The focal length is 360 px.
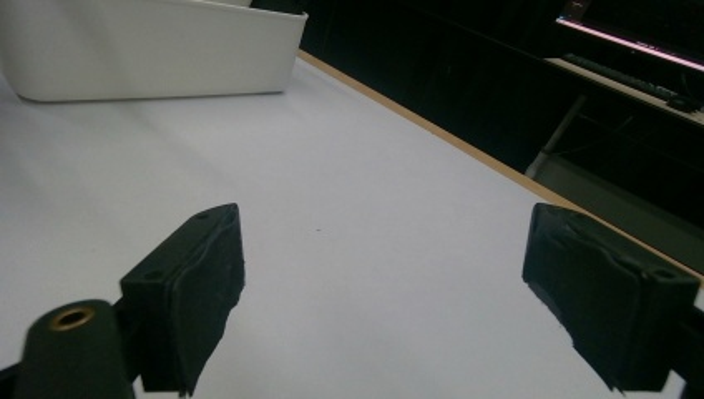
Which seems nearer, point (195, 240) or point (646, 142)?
point (195, 240)

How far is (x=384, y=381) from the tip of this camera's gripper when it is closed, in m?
0.114

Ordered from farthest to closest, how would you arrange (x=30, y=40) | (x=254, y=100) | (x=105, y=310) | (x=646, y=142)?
(x=646, y=142)
(x=254, y=100)
(x=30, y=40)
(x=105, y=310)

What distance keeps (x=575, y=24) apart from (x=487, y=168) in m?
1.331

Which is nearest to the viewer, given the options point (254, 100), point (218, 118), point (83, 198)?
point (83, 198)

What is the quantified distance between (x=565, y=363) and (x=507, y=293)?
0.187 feet

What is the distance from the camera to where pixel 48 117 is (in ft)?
0.909

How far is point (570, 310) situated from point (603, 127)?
70.12 inches

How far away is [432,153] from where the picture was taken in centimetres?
44.4

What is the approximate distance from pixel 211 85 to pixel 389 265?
26.8 centimetres

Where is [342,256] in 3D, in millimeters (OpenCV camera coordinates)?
(-6, 40, 251)

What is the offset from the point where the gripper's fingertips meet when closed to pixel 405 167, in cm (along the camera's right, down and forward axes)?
(5.1, -4.1, 28.2)

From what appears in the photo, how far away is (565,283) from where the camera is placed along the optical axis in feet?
0.275

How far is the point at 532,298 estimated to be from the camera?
0.906 feet

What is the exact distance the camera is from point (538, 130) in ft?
5.390

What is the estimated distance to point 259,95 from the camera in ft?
1.415

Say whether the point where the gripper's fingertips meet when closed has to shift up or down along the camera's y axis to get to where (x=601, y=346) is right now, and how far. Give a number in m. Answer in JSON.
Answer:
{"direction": "down", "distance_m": 0.024}

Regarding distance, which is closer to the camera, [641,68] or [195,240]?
[195,240]

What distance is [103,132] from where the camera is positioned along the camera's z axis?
283mm

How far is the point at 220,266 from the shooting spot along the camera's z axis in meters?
0.081

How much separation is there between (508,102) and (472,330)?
1.641m

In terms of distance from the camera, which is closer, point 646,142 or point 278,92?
point 278,92

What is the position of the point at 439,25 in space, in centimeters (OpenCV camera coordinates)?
(28.6, -56.4, 117.0)

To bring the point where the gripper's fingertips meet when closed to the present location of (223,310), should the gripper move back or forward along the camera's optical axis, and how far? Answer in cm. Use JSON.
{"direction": "back", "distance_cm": 2.9}

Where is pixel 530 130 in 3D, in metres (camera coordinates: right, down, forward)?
(0.830, -0.318, 1.666)

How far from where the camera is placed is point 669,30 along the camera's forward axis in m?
1.239

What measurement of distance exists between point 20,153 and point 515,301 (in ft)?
1.175
